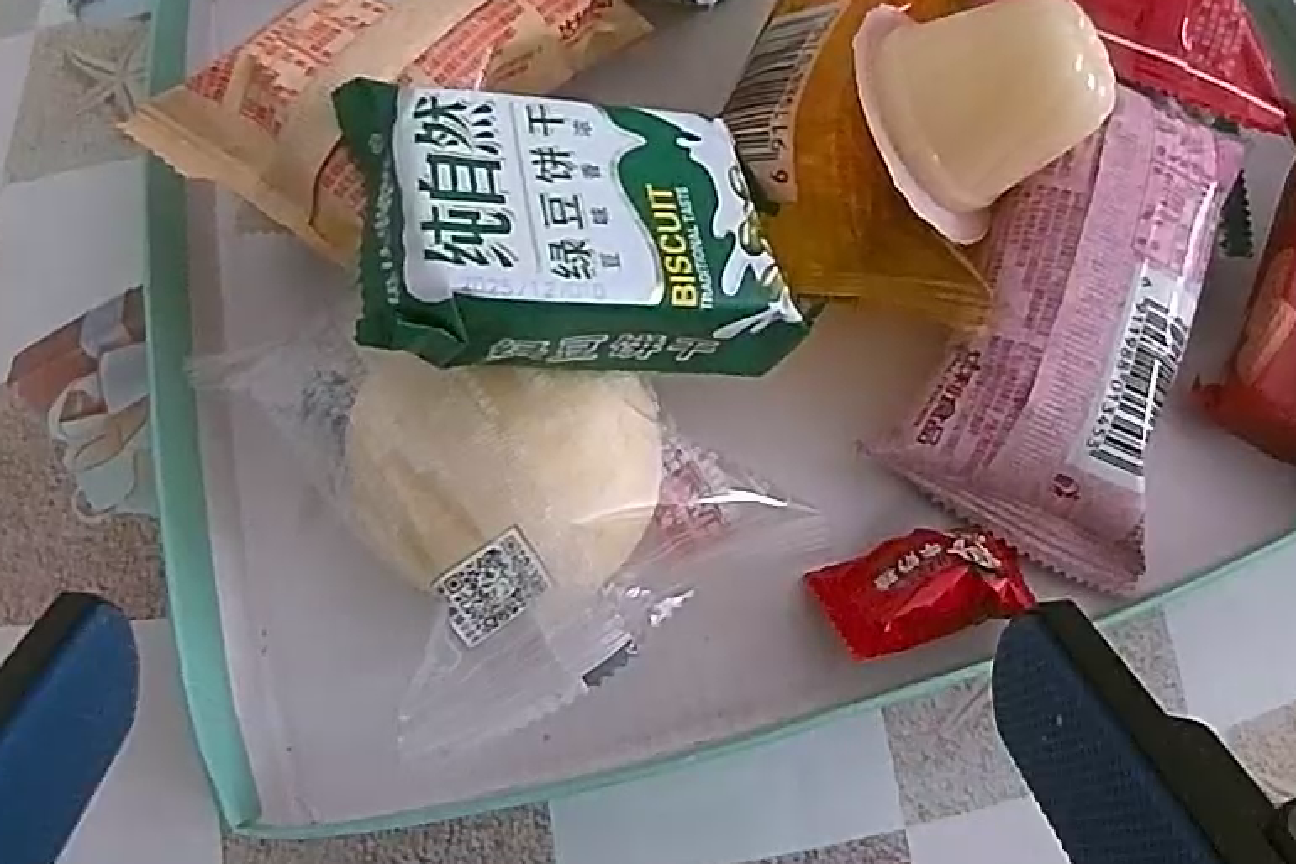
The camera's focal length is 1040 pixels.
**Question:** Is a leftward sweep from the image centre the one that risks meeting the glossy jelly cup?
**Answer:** no

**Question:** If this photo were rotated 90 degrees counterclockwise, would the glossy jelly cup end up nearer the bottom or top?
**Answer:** top

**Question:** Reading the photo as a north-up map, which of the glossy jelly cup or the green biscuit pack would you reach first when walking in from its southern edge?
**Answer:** the green biscuit pack

